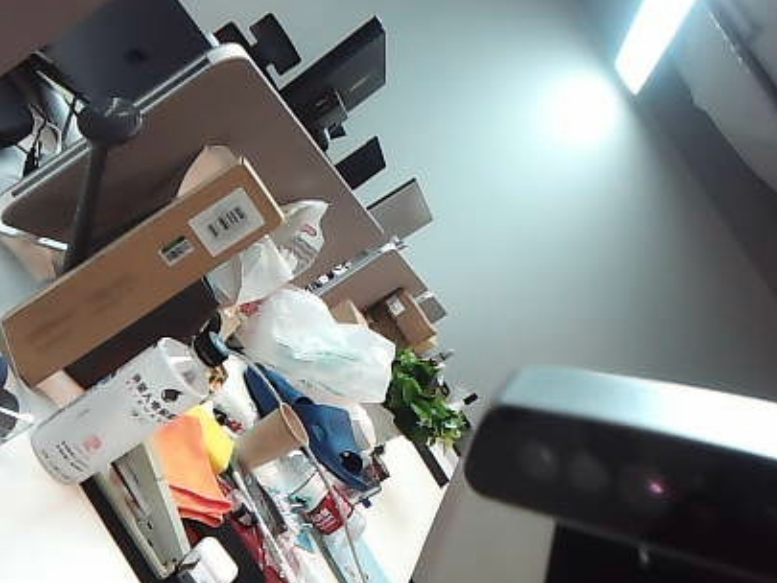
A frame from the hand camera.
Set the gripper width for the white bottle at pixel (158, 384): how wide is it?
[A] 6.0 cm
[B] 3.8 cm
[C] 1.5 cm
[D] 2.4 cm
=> A
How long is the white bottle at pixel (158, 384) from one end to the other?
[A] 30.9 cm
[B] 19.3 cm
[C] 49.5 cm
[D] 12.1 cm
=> B
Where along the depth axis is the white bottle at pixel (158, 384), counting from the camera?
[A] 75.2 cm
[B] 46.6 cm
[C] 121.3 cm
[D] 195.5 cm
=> A
